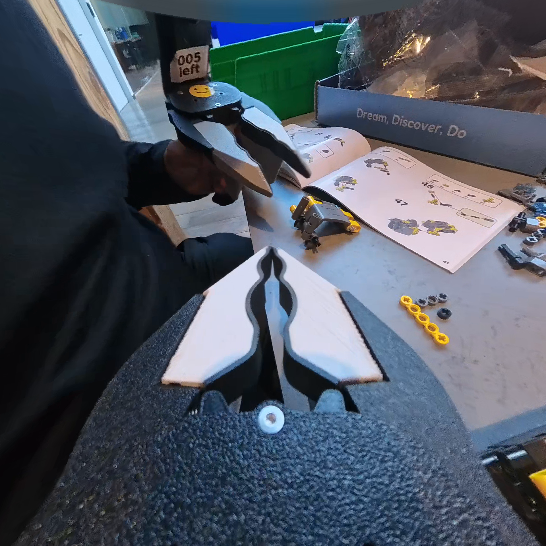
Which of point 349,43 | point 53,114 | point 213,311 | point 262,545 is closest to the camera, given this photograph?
point 262,545

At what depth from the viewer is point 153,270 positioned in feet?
0.72

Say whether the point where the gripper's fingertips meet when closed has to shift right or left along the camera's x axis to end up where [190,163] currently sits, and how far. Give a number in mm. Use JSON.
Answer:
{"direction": "left", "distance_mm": 100}

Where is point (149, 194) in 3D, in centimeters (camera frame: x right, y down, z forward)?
(-18.0, -11.4, 33.4)

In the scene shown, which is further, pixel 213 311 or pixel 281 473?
pixel 213 311

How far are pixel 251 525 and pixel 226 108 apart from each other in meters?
0.28

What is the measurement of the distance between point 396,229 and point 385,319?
101mm

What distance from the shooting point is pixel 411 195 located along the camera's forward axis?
0.808ft

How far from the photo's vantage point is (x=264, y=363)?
15.9cm

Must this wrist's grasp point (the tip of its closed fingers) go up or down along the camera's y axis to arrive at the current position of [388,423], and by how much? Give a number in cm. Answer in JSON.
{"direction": "down", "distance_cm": 5.0}

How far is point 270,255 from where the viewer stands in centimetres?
13.1

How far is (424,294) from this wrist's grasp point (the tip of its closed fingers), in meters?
0.12

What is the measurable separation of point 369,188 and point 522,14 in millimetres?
284

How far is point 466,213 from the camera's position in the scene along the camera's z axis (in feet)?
0.73

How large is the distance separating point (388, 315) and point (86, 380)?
0.648 ft

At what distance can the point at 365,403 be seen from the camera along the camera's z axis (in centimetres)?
5.9

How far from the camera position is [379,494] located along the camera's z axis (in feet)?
0.14

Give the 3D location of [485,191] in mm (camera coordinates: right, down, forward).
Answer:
(222, -85, 240)

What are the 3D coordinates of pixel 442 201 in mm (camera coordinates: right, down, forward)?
(175, -74, 237)

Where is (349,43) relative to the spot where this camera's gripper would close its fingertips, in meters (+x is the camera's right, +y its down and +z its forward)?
(0.115, -0.327, 0.188)

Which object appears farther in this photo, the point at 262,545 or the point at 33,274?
the point at 33,274

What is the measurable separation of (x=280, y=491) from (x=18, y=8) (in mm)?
283

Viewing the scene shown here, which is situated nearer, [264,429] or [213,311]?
[264,429]

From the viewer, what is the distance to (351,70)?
0.34m

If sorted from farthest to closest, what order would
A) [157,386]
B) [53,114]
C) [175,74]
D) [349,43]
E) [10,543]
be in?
[349,43]
[175,74]
[53,114]
[10,543]
[157,386]

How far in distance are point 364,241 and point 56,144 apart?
24.0cm

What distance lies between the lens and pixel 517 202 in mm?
224
